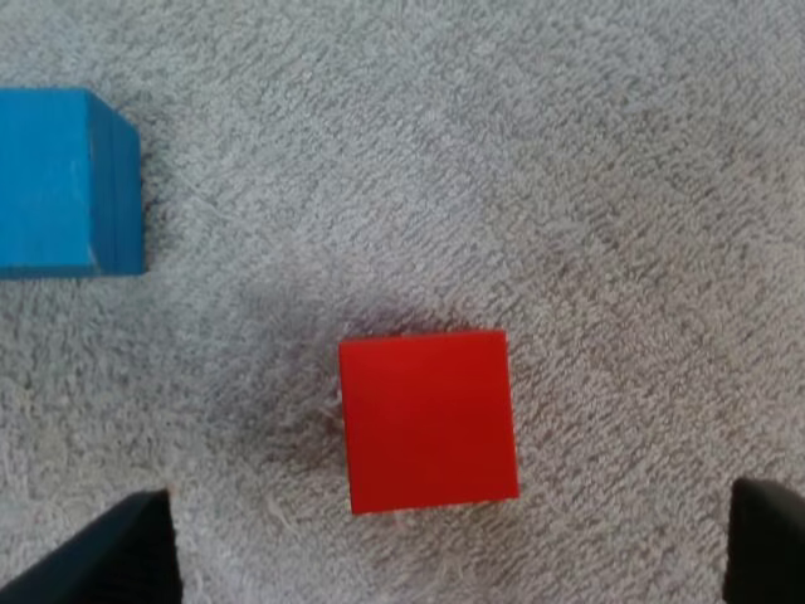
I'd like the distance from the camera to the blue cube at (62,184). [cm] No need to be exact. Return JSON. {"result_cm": 16}
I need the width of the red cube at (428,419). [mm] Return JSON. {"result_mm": 40}
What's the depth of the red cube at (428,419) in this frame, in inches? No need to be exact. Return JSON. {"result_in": 7}
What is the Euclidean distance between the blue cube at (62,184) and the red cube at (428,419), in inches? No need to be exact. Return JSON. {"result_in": 4}
